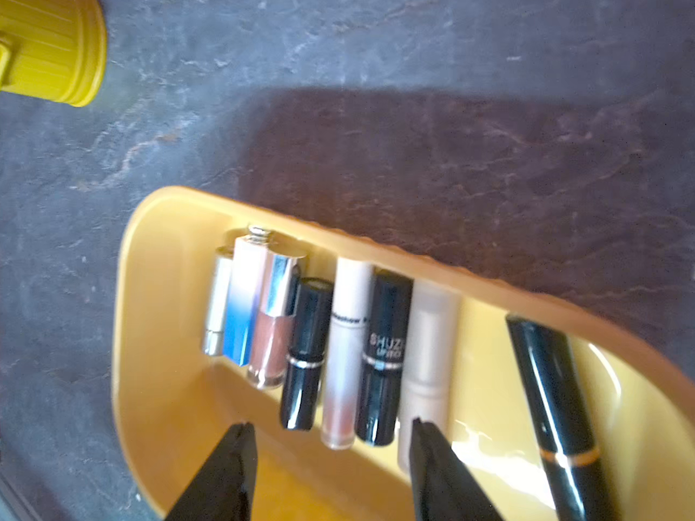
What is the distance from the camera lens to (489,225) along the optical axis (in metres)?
0.162

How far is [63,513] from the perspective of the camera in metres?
0.423

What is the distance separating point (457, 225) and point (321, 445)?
0.466ft

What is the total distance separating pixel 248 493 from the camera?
0.096 meters

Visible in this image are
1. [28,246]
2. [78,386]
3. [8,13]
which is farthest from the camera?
[28,246]

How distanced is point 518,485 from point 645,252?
0.104 metres

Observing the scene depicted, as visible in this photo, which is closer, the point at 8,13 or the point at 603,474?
the point at 603,474

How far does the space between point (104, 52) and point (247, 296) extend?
9.45 inches

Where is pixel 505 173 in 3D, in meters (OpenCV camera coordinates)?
(0.067, -0.035, 0.156)

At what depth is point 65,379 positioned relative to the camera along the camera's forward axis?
1.268 feet

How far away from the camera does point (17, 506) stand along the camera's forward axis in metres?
0.500

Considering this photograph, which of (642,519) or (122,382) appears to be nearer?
(642,519)

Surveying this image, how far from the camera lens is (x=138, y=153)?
278 mm

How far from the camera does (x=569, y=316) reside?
9.4cm

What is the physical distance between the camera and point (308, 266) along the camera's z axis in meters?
0.204

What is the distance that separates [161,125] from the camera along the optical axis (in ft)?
0.855

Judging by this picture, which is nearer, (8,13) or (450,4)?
(450,4)

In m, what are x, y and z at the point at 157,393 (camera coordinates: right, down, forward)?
(-0.118, 0.076, 0.224)

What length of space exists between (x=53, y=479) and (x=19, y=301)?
20.2 centimetres

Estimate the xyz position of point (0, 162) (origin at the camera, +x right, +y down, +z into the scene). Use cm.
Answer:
(-42.1, -11.1, 41.3)

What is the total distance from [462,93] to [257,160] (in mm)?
123

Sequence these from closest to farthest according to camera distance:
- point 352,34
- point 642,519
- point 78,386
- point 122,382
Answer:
point 642,519
point 352,34
point 122,382
point 78,386

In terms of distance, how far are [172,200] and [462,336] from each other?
0.480ft
